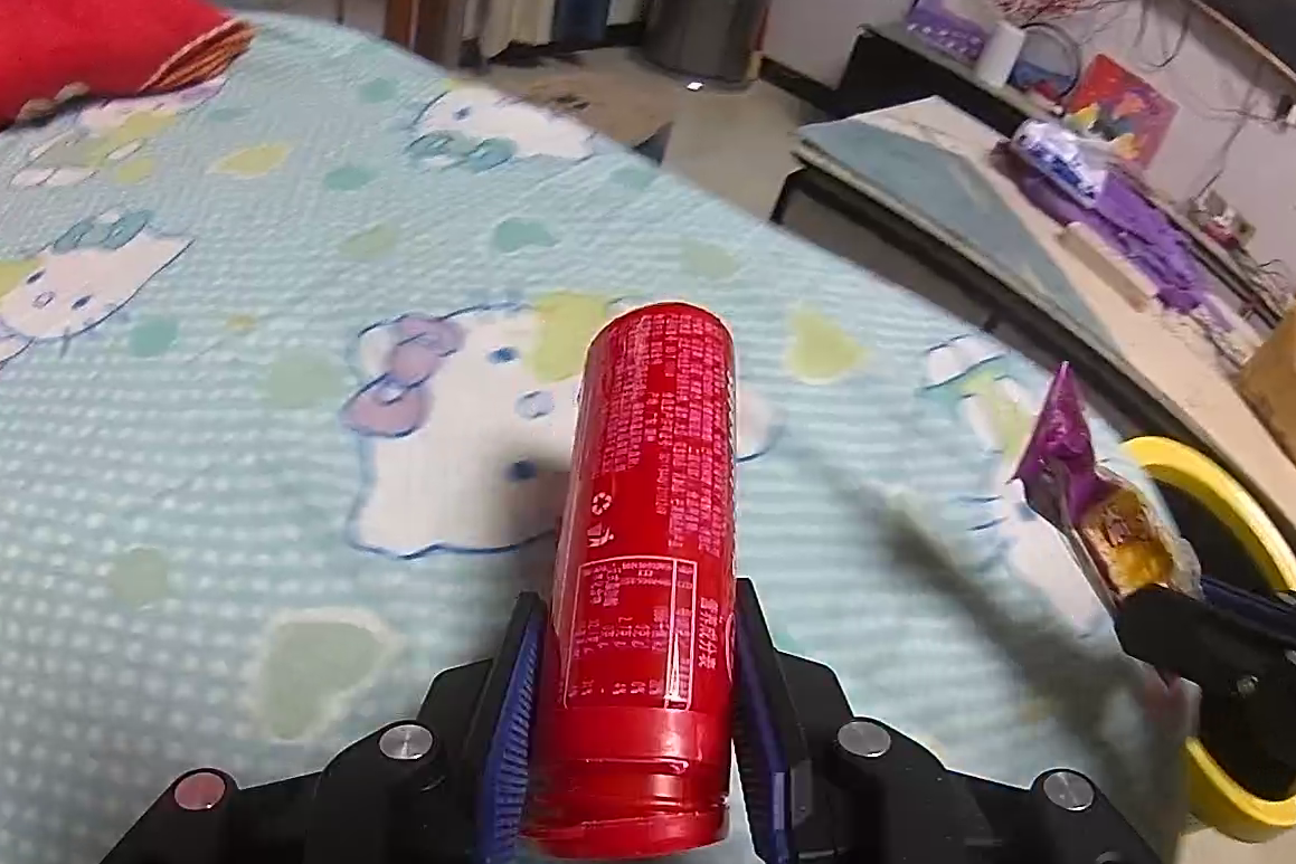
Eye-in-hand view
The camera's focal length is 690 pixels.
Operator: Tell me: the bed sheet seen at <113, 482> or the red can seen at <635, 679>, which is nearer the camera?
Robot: The red can.
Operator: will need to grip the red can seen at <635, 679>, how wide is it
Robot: 2.8cm.
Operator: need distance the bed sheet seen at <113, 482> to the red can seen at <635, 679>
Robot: 13.8cm.
